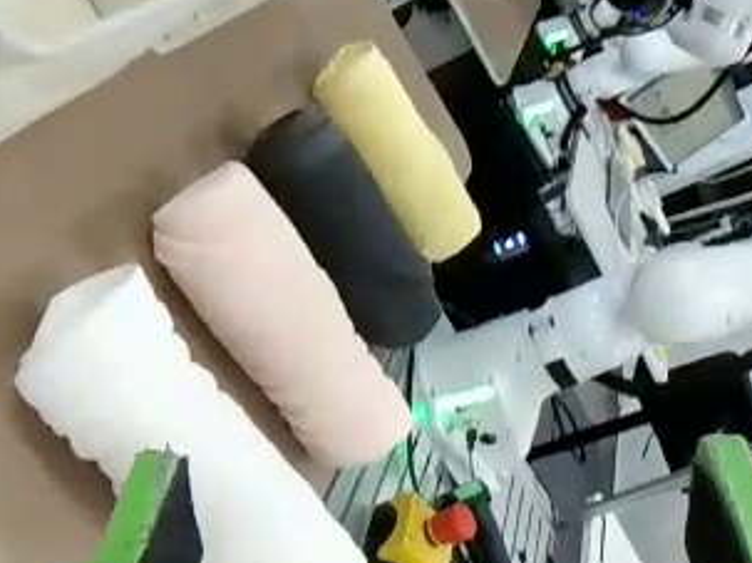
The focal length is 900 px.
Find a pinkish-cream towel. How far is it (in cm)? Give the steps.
Pixel: (229, 246)
Edges: (185, 189), (383, 453)
Apparent size = √((383 − 185)² + (453 − 189)²) = 330 px
Actual size ≈ 21.0 cm
Distance = focal length × actual size / apparent size = 900 × 21.0 / 330 = 57.3 cm
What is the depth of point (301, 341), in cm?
54.4
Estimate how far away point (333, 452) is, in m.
0.57
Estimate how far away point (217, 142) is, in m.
0.66
